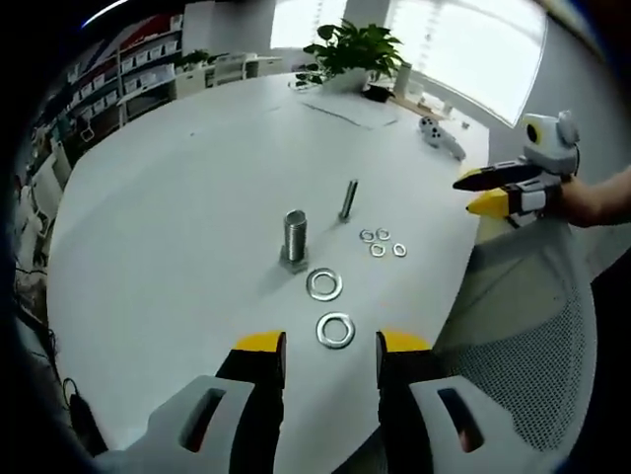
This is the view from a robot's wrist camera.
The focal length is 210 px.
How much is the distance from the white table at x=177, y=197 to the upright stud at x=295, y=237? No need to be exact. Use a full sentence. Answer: The estimated distance from the upright stud at x=295, y=237 to the white table at x=177, y=197 is 22cm.
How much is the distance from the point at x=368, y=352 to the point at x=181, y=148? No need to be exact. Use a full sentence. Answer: The estimated distance from the point at x=181, y=148 to the point at x=368, y=352 is 49cm.
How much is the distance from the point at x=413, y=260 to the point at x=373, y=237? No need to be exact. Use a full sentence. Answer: The estimated distance from the point at x=373, y=237 to the point at x=413, y=260 is 6cm.
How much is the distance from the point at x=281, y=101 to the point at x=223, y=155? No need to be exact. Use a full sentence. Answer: The estimated distance from the point at x=223, y=155 to the point at x=281, y=101 is 36cm.
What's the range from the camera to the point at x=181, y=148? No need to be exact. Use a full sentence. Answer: The distance from the camera to the point at x=181, y=148 is 33cm.
